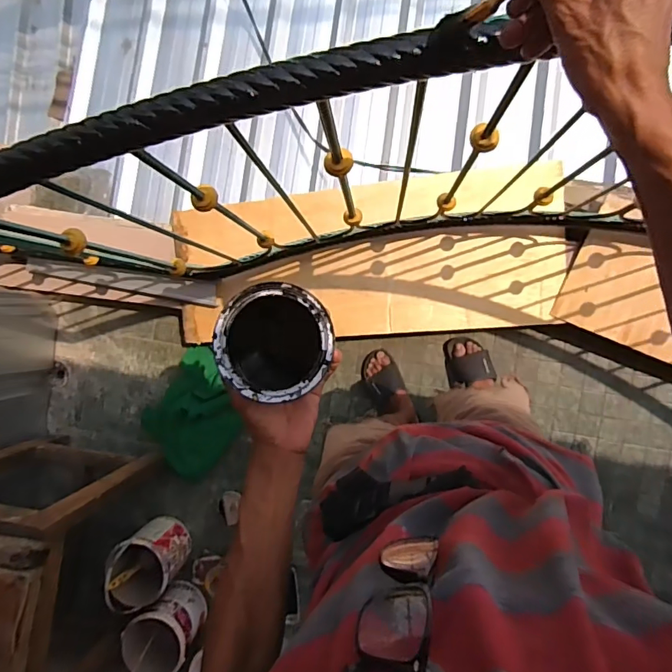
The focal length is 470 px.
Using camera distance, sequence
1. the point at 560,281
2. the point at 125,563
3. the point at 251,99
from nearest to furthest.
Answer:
1. the point at 251,99
2. the point at 560,281
3. the point at 125,563

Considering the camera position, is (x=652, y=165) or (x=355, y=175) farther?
(x=355, y=175)

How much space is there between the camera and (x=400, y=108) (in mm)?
1677

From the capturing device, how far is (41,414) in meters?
1.555

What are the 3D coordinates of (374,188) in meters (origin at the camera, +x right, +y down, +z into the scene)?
(0.114, -0.433, 1.356)

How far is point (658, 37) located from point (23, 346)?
1.708 m

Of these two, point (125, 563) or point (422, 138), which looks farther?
point (422, 138)

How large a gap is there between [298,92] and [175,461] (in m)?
1.353

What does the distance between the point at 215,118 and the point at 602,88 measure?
305mm

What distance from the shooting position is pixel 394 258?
127.3cm

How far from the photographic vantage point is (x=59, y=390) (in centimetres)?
155.7

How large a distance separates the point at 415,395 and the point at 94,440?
108.4 cm

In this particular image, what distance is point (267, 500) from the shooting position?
47.3 centimetres

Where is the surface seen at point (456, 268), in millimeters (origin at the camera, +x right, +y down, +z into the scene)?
(330, -185, 1275)

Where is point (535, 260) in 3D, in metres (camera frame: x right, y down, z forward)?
(0.541, -0.206, 1.266)

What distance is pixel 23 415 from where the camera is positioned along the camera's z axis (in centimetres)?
148.6

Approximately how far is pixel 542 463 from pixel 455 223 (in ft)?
2.707

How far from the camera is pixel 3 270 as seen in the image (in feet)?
4.742

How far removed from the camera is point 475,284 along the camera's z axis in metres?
1.288

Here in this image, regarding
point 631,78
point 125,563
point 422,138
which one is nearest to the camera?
point 631,78

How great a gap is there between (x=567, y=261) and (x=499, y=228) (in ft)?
0.668

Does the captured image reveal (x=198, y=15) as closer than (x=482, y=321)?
No

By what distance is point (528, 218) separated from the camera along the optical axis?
1.214 meters
